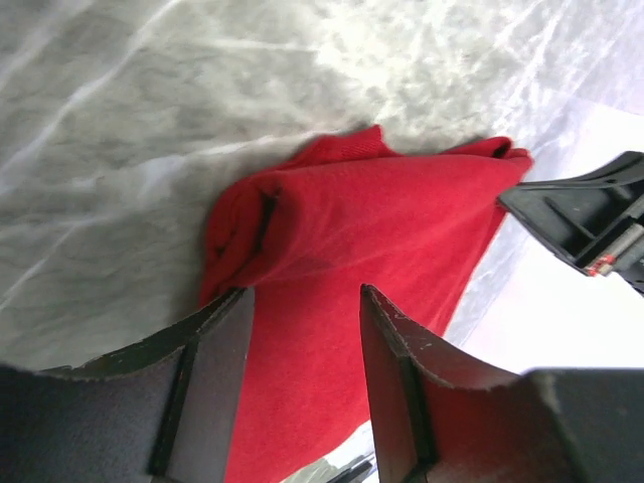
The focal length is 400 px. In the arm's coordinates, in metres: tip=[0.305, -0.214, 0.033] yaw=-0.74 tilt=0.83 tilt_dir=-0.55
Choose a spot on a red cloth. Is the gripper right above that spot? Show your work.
Red cloth: pixel (352, 213)
Spot straight below the gripper: (291, 281)
Error right in the picture ≈ 0.024 m
Error up in the picture ≈ 0.024 m
Picture right, in the arm's axes = (cos(yaw), sin(yaw)) = (cos(-0.74), sin(-0.74)) = (0.738, -0.674)
Picture up, in the arm's axes = (-sin(yaw), cos(yaw)) = (0.674, 0.738)
Move = error right × picture right + error up × picture up = 0.024 × (0.738, -0.674) + 0.024 × (0.674, 0.738) = (0.034, 0.002) m
New position = tip + move = (0.305, -0.214) + (0.034, 0.002) = (0.339, -0.212) m
Length of the move = √(0.034² + 0.002²) = 0.034 m
Lined up (within 0.02 m)? 0.034 ≥ 0.02, so no
